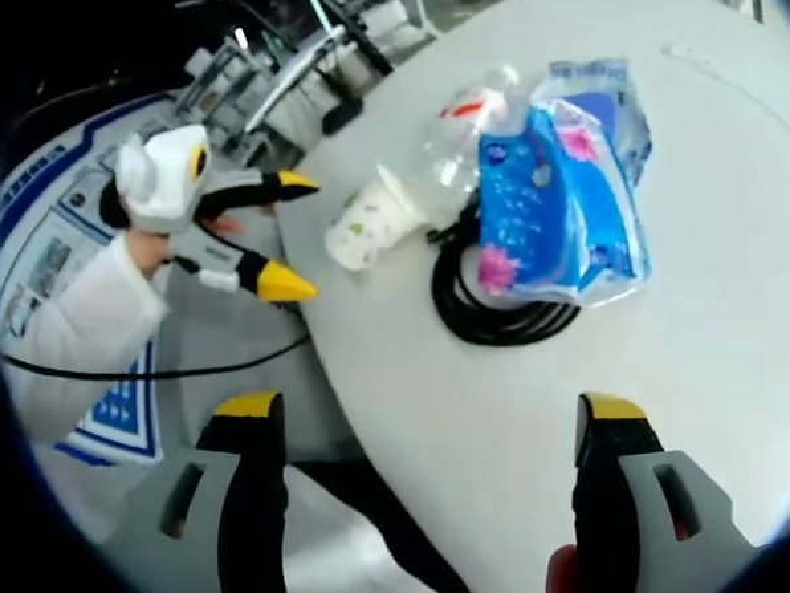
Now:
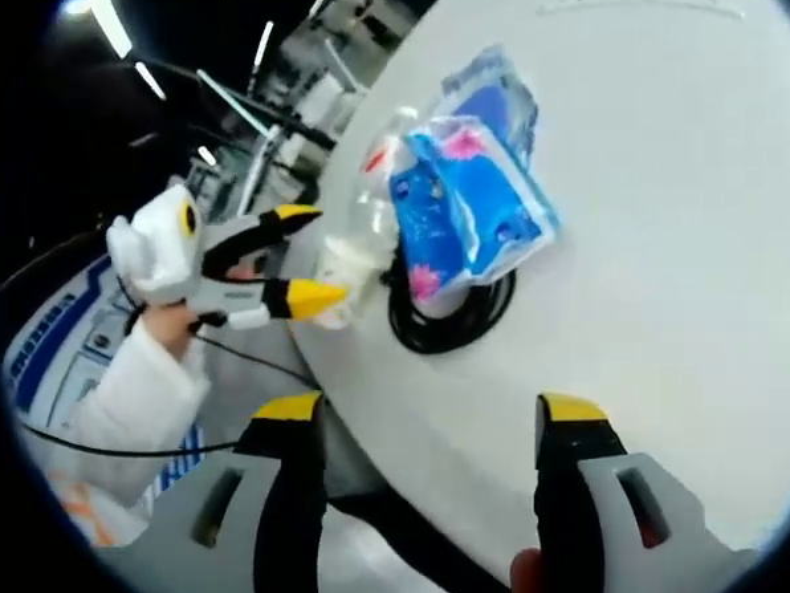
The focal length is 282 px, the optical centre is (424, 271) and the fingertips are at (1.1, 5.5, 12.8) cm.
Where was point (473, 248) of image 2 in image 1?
[584, 266]
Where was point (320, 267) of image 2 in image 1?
[360, 198]
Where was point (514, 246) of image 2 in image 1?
[610, 276]
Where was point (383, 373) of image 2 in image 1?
[400, 339]
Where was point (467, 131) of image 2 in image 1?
[583, 130]
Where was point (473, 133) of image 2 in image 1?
[589, 135]
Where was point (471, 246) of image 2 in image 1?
[582, 261]
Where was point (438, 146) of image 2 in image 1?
[556, 131]
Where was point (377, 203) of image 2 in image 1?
[455, 155]
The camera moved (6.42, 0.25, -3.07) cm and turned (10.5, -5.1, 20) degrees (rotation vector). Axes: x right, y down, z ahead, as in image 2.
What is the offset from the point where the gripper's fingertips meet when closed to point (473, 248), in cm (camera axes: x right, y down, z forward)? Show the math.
In image 1: (584, 266)
Lens distortion: too large to triangulate
Estimated depth ≈ 15.1 cm
Right of the camera = (x - centre x) * depth / focal length = (473 - 424) * 15.1 / 282 = 2.6 cm
Down from the camera = (y - centre y) * depth / focal length = (248 - 271) * 15.1 / 282 = -1.2 cm
From the fingertips = (right, down, depth) - fingertips = (2.6, -1.2, 15.1) - (1.1, 5.5, 12.8) = (1.5, -6.7, 2.3) cm
Between the fingers? no
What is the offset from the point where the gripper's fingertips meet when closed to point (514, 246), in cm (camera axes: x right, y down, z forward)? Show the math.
In image 1: (610, 276)
Lens distortion: too large to triangulate
Estimated depth ≈ 15.3 cm
Right of the camera ≈ 5.1 cm
Down from the camera ≈ -1.4 cm
From the fingertips = (right, down, depth) - fingertips = (5.1, -1.4, 15.3) - (1.1, 5.5, 12.8) = (4.0, -6.9, 2.5) cm
Between the fingers? no
